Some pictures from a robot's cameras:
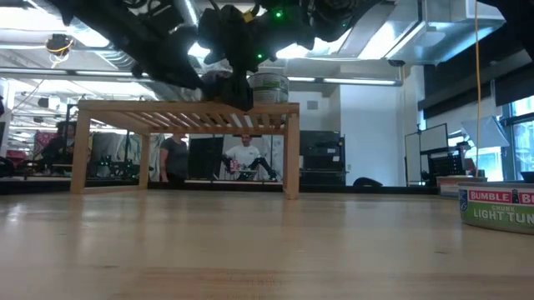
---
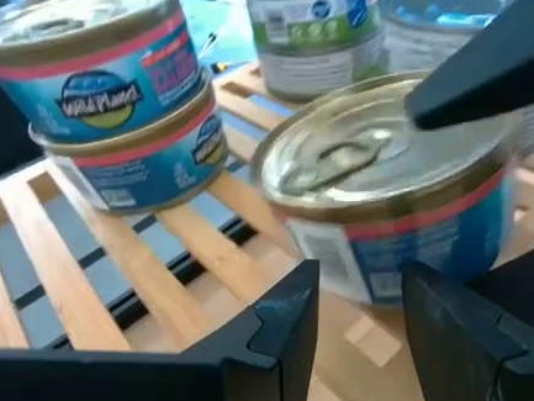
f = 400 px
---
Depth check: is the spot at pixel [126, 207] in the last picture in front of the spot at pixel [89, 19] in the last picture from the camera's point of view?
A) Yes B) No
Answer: B) No
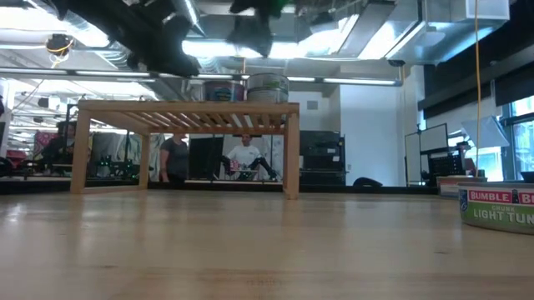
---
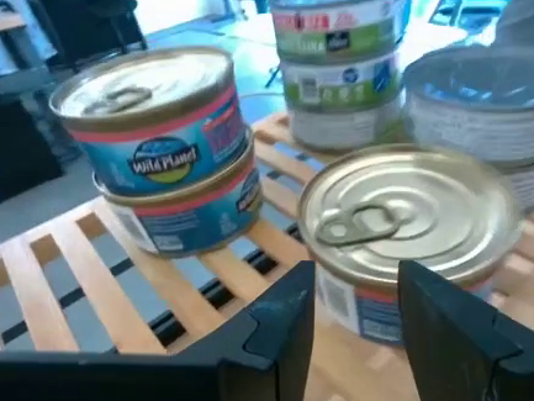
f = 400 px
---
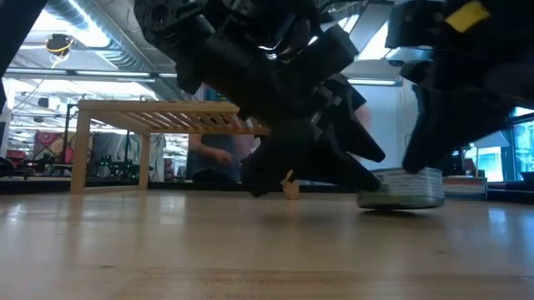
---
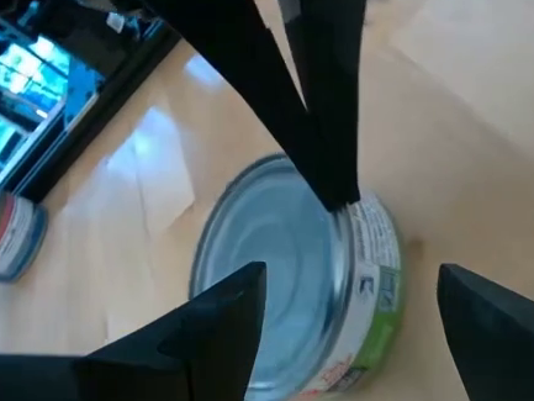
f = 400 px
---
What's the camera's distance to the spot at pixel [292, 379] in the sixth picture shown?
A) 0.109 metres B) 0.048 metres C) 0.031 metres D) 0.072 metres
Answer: A) 0.109 metres
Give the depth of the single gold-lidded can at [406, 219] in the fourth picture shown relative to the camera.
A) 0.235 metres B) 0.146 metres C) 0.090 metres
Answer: B) 0.146 metres
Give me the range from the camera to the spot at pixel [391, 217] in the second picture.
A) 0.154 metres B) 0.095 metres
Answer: B) 0.095 metres
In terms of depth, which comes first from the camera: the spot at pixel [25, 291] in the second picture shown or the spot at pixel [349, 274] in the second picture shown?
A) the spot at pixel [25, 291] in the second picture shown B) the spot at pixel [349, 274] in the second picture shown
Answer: B) the spot at pixel [349, 274] in the second picture shown
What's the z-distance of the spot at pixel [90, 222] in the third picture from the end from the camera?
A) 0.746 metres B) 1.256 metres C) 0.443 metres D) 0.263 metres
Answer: D) 0.263 metres
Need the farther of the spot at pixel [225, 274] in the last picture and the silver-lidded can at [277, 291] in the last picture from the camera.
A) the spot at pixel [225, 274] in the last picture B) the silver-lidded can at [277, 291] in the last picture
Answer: A) the spot at pixel [225, 274] in the last picture
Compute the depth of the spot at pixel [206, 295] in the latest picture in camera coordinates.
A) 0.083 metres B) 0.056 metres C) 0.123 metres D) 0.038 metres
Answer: A) 0.083 metres
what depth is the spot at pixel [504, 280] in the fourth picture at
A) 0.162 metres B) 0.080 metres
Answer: A) 0.162 metres
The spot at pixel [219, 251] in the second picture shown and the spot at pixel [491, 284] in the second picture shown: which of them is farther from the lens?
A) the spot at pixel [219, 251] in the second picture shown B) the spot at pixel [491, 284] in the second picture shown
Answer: A) the spot at pixel [219, 251] in the second picture shown
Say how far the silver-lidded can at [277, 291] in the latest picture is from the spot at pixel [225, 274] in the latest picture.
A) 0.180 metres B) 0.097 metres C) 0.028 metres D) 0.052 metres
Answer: C) 0.028 metres
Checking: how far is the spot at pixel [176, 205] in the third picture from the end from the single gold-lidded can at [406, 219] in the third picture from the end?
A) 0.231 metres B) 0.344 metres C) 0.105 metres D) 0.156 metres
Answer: C) 0.105 metres
